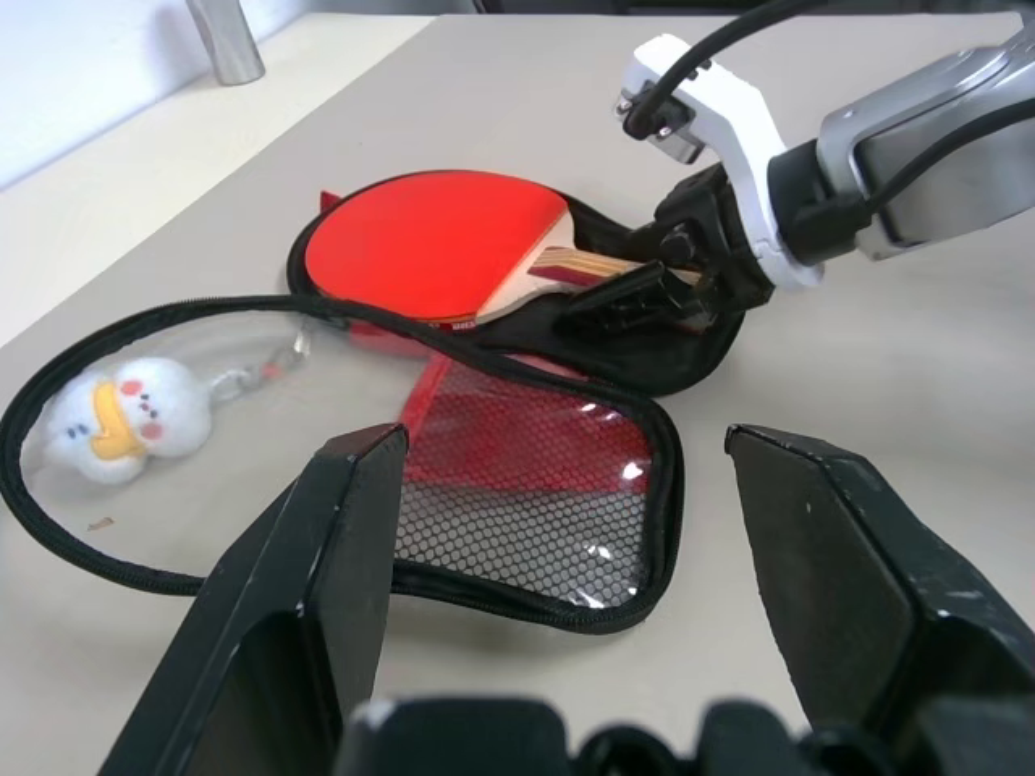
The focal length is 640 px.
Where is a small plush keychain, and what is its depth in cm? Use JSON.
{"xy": [117, 419], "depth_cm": 26.3}
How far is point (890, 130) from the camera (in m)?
0.21
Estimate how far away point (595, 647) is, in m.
0.22
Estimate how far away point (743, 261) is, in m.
0.25
